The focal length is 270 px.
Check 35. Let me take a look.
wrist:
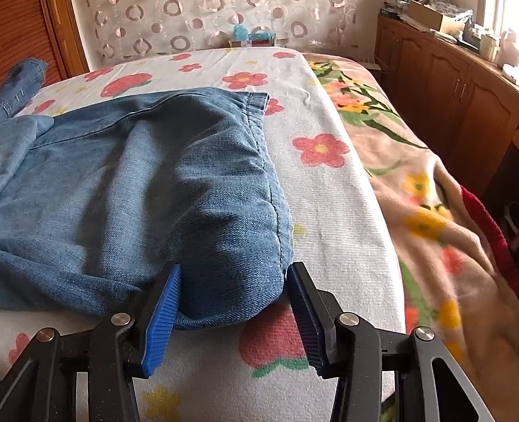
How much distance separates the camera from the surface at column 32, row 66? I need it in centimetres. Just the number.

39.9

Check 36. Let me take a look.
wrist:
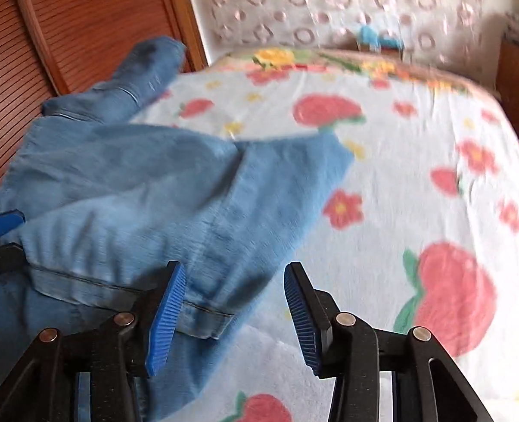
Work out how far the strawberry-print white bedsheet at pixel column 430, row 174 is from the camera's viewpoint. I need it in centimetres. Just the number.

25.1

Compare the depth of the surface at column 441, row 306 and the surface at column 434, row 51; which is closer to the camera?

surface at column 441, row 306

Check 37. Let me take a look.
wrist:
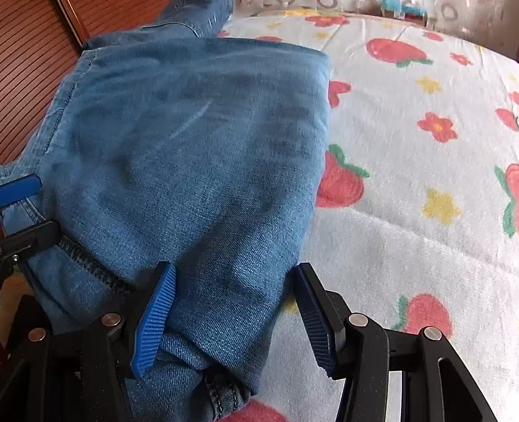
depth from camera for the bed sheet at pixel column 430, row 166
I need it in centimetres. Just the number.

14.5

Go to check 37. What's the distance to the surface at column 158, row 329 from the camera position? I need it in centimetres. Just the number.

8.5

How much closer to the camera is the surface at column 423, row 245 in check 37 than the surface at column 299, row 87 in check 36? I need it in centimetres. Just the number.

29.7

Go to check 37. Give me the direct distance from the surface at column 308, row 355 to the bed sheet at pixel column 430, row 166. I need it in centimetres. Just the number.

12.9

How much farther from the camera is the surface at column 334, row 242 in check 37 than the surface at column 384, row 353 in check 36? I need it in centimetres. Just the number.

6.0

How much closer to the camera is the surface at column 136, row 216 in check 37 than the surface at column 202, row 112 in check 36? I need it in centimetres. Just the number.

27.2

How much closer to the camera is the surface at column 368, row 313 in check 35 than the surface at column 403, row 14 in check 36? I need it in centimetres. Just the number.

115.0

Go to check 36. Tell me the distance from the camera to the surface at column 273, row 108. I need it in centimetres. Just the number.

37.9

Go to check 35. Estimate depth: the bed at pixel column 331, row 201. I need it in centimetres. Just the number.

18.3

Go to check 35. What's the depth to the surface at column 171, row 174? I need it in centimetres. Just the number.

18.7

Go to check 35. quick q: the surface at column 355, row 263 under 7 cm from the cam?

no

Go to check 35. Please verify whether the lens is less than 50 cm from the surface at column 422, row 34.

no

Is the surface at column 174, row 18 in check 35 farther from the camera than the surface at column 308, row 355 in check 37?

yes

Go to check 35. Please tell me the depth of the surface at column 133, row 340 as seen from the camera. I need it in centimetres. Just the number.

6.9

